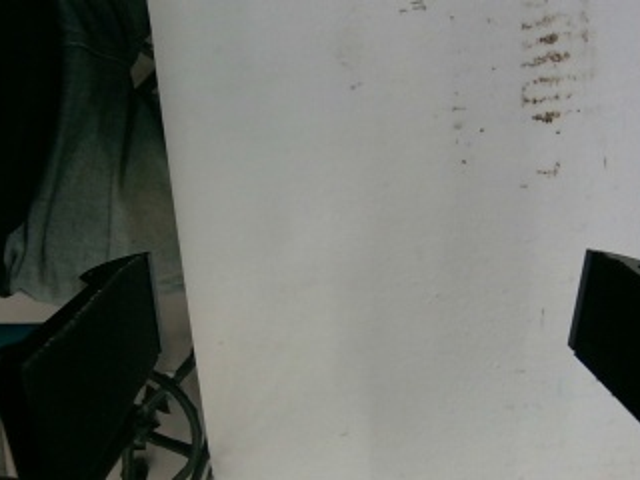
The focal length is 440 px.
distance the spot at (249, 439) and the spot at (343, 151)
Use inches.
8 in
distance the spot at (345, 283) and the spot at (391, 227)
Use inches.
2 in
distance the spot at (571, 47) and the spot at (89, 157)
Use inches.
15 in
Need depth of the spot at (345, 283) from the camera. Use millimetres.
289 mm
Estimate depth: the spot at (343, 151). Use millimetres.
274 mm
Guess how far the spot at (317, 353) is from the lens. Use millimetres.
300 mm
